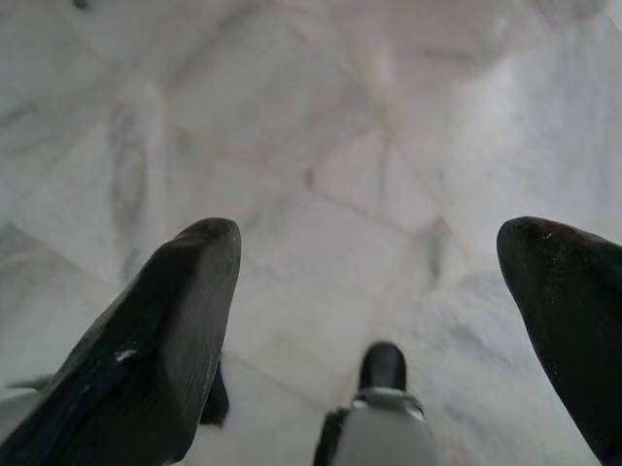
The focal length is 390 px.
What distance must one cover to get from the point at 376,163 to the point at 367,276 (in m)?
0.196

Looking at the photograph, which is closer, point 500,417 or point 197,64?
point 500,417

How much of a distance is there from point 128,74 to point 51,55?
19.6 centimetres

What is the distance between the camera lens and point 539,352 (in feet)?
0.284

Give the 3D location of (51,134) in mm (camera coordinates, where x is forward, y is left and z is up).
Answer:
(852, 544, 198)

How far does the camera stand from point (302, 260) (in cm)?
66.0

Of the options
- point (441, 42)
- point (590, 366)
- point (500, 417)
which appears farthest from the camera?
point (441, 42)

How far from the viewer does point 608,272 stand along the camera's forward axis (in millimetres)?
65

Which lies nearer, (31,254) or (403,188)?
(403,188)

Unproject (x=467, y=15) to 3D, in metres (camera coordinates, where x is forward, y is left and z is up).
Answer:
(0.772, -0.322, 0.416)

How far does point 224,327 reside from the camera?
92mm

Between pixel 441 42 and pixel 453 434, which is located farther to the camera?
pixel 441 42

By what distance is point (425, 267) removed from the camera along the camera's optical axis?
62.3 cm

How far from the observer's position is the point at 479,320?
59.5cm

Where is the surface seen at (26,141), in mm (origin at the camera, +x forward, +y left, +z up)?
(861, 601, 185)

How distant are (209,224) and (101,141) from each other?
857 mm

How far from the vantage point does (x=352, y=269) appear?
0.640m

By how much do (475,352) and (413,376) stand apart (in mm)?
100

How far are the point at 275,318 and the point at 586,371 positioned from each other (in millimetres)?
603

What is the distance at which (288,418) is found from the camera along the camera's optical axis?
2.042 feet

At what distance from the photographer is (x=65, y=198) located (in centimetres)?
82.1

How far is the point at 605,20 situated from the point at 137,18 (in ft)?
2.999

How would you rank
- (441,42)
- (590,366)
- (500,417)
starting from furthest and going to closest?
(441,42) > (500,417) > (590,366)
